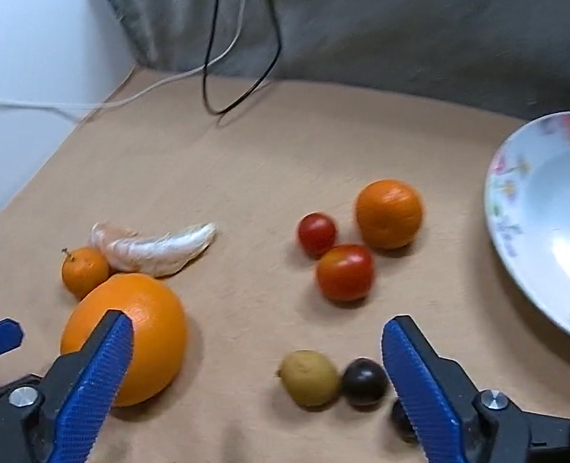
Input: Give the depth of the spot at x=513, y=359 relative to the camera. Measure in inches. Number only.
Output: 6.7
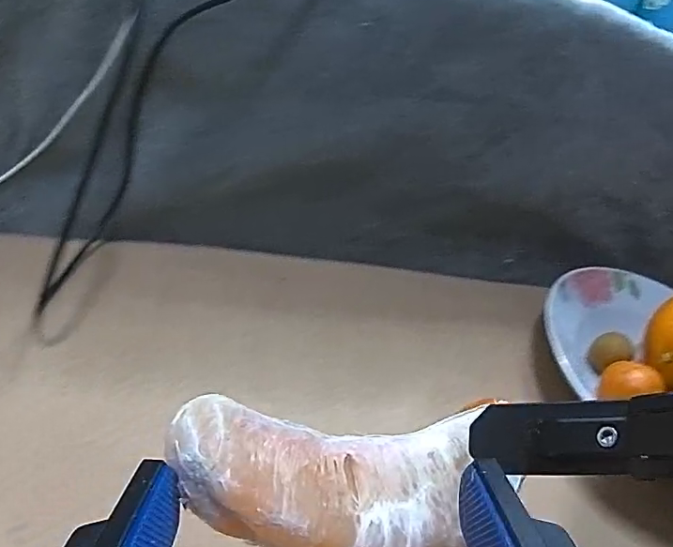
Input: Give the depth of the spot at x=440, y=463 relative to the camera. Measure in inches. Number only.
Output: 5.7
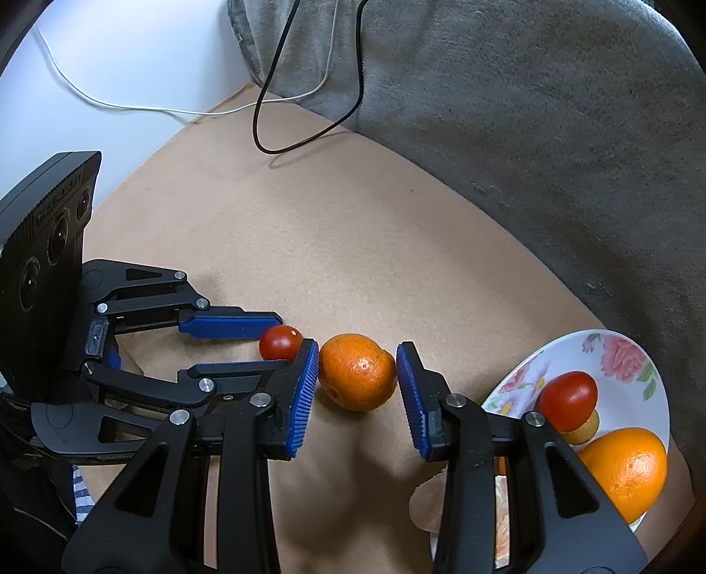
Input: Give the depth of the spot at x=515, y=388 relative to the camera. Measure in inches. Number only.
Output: 4.3
